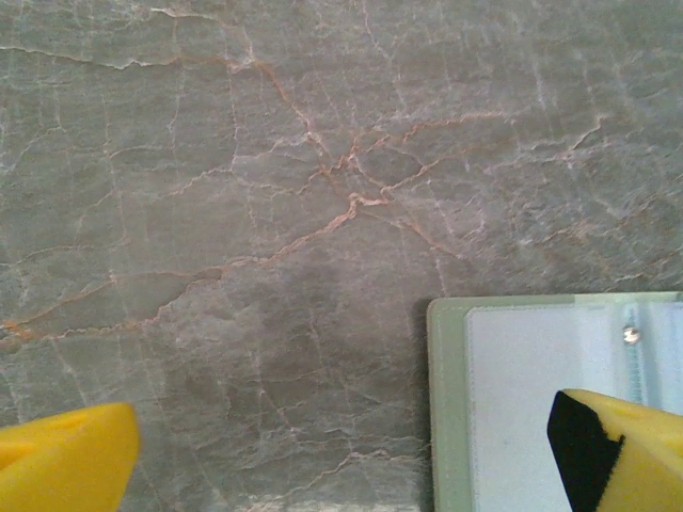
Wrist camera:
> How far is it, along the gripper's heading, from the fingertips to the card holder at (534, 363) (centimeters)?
~5.4 centimeters
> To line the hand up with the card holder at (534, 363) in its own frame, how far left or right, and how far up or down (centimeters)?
right: 7.1 centimeters, then down: 3.0 centimeters
